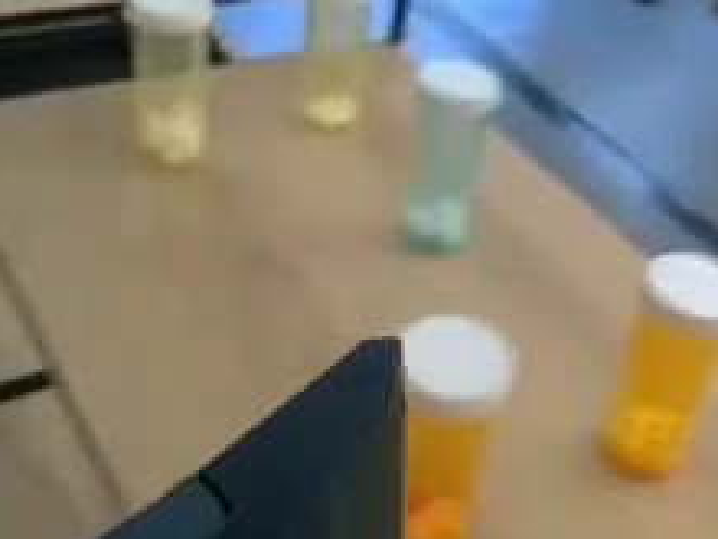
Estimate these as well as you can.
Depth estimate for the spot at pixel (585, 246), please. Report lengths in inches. Estimated at 14.6 in.
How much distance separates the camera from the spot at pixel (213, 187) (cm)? Looks like 37.8 cm.
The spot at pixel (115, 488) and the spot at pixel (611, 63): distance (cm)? Looks like 262.4 cm.
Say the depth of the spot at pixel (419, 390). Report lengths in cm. 22.3 cm from the camera.
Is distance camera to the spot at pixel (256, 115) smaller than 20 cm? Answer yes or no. No.
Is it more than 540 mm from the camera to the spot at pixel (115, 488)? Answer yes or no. No.
